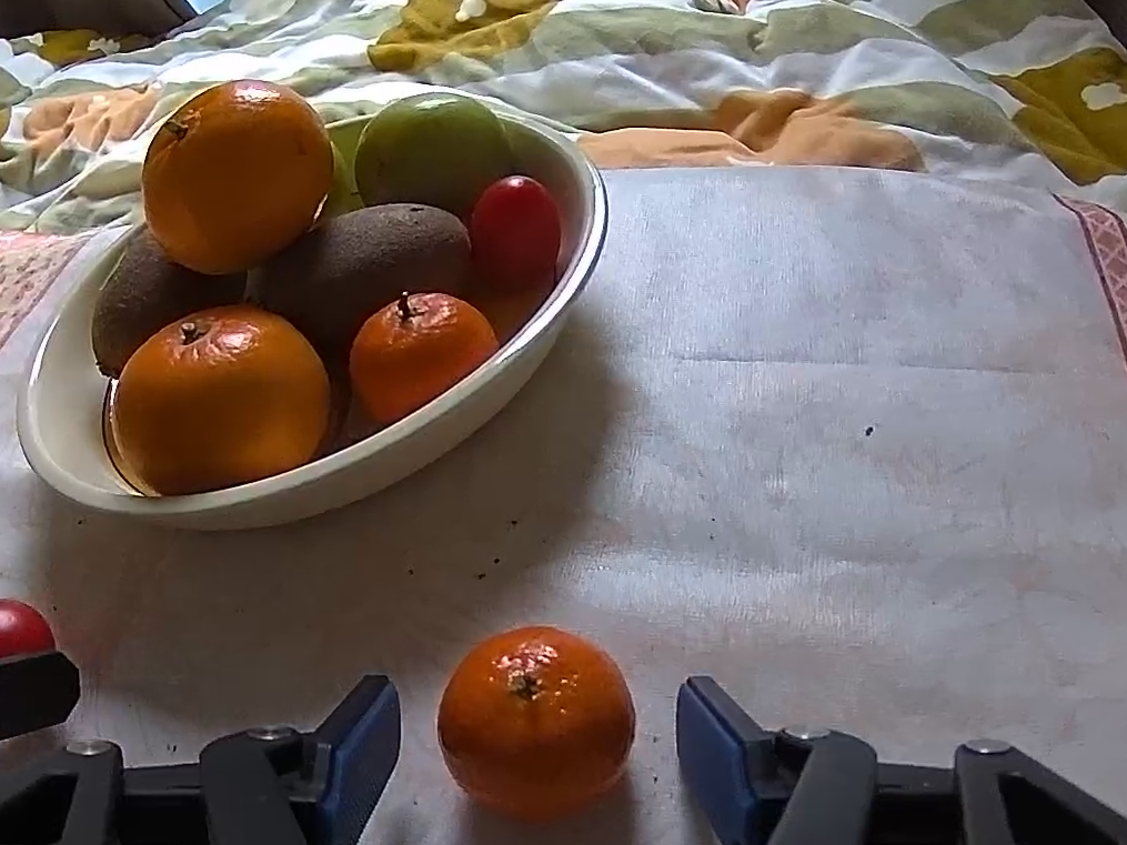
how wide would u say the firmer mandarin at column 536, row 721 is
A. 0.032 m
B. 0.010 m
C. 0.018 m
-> A.
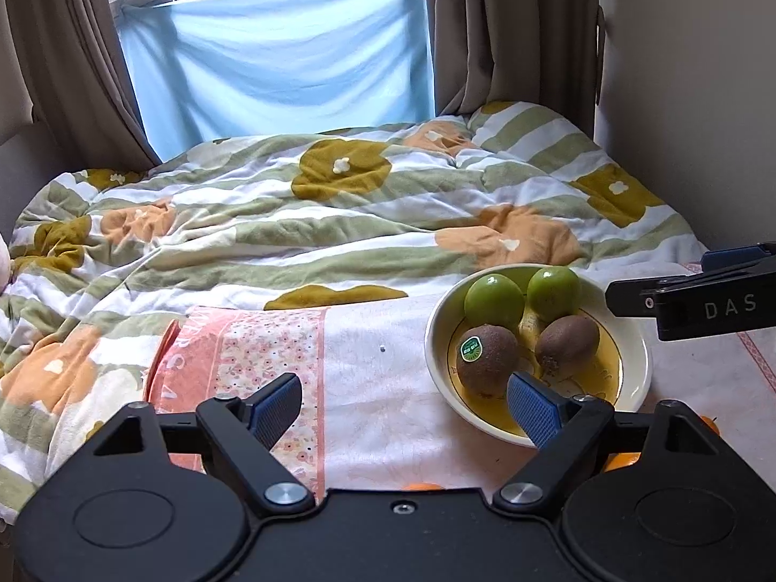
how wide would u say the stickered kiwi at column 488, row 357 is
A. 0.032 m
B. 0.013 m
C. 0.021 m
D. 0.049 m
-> D.
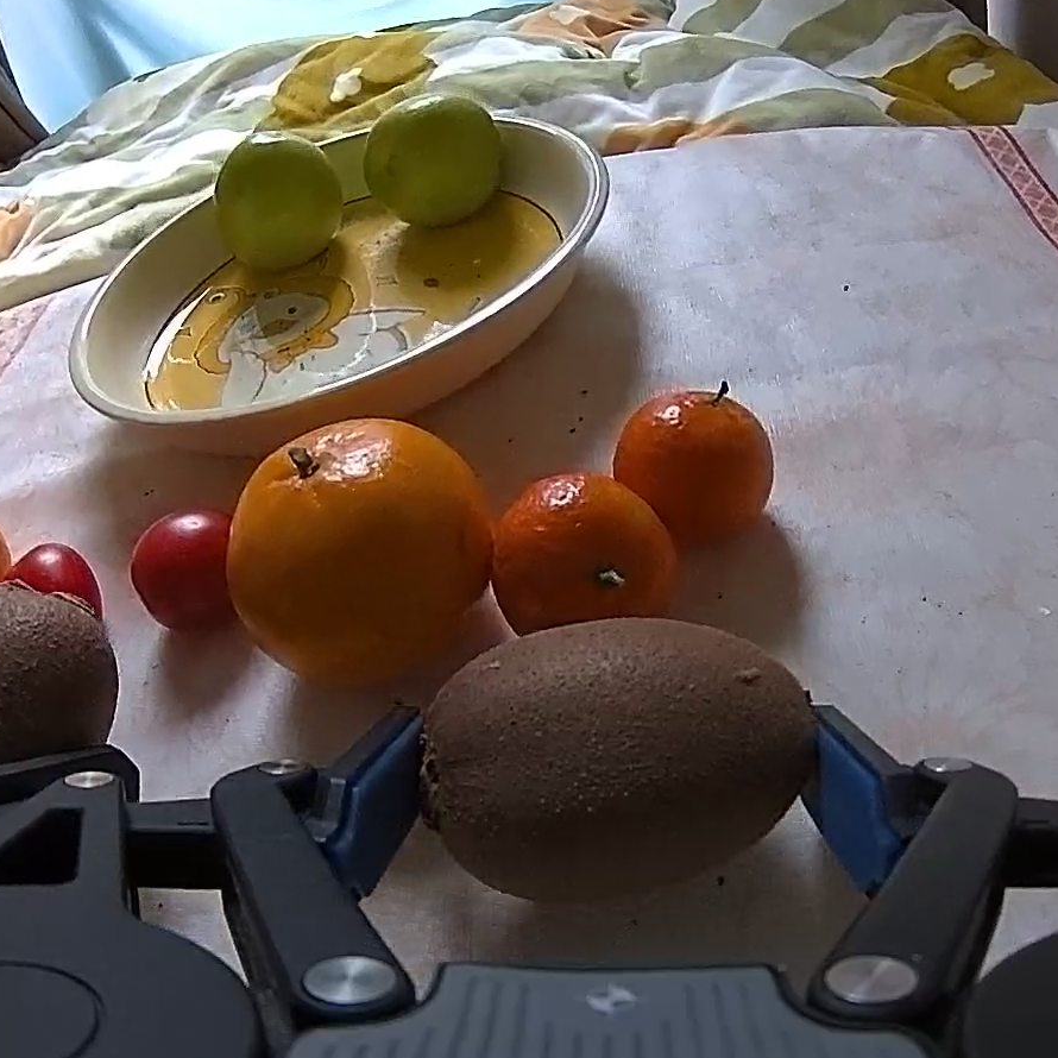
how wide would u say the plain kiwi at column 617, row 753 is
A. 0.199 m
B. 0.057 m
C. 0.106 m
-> B.
